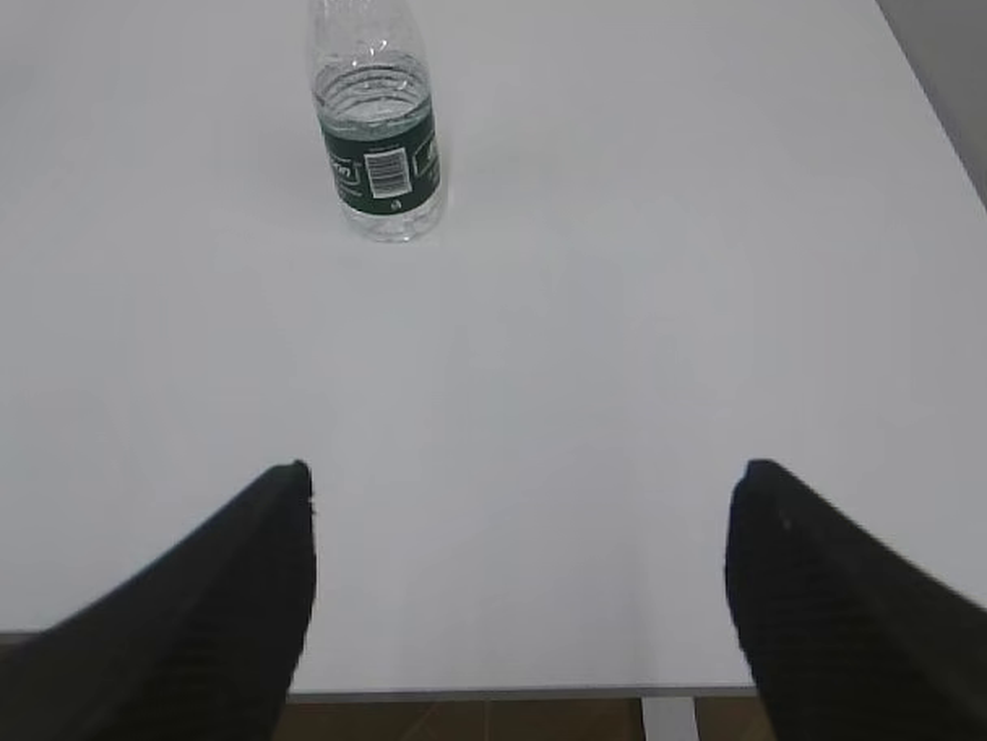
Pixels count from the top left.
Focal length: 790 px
fingers closest to the bottle at column 377, row 116 or the table leg at column 669, row 717 - the table leg
